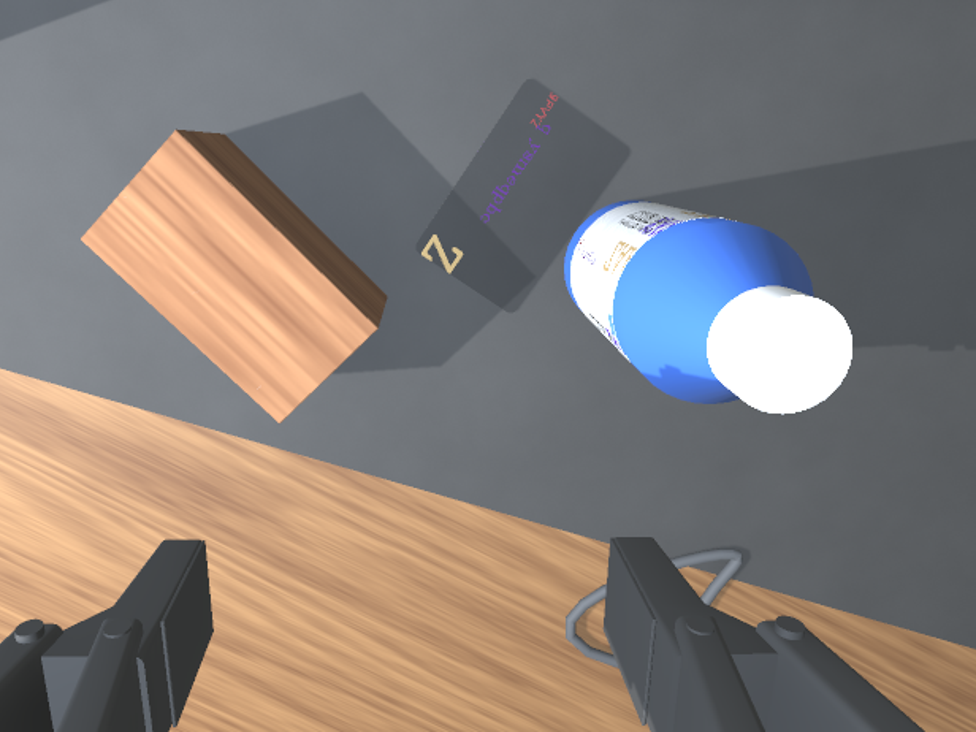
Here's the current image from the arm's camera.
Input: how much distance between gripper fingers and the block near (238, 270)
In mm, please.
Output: 146 millimetres
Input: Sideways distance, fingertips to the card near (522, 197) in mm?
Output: 50 millimetres right
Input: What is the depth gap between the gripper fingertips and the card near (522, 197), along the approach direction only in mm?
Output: 182 millimetres
